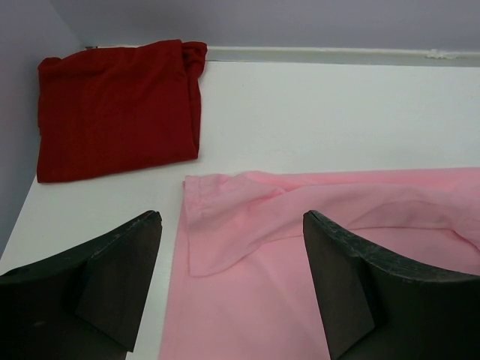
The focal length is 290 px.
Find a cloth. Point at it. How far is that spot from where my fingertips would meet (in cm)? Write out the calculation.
Where the fingertips would meet: pixel (230, 216), depth ≈ 14.9 cm
Cloth: pixel (118, 108), depth ≈ 43.8 cm
Ahead = object depth - fingertip depth = 43.8 - 14.9 = 28.9 cm
Right of the fingertips ≈ -17.9 cm
Down from the fingertips ≈ -13.0 cm
Total distance = sqrt(ahead^2 + right^2 + down^2) = sqrt(28.9^2 + (-17.9)^2 + (-13.0)^2) = 36.4 cm
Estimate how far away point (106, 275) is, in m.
0.092
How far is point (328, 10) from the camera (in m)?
0.424
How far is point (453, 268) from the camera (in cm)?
33.1
